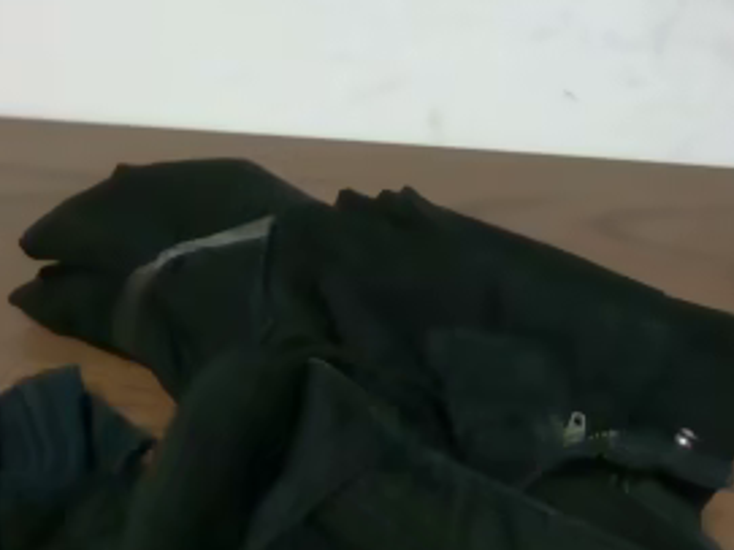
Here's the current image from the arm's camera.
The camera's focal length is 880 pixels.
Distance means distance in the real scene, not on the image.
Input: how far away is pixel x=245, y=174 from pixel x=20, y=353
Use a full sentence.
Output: The distance from pixel x=20, y=353 to pixel x=245, y=174 is 137mm.
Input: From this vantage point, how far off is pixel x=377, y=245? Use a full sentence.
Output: From the lens, pixel x=377, y=245 is about 362mm away.
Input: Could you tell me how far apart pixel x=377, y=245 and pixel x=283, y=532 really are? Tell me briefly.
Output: Straight-line distance, pixel x=377, y=245 to pixel x=283, y=532: 147mm.
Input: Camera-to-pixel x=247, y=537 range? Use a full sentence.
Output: The depth of pixel x=247, y=537 is 244mm.
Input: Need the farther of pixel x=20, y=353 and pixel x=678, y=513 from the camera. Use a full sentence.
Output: Of pixel x=20, y=353 and pixel x=678, y=513, the more distant from the viewpoint is pixel x=20, y=353.
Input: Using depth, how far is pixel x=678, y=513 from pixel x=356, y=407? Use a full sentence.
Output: In the real scene, pixel x=678, y=513 and pixel x=356, y=407 are separated by 103mm, point to point.
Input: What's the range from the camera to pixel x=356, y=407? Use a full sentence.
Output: Relative to the camera, pixel x=356, y=407 sits at a depth of 271mm.
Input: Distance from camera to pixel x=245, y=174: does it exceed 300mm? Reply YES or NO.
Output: YES
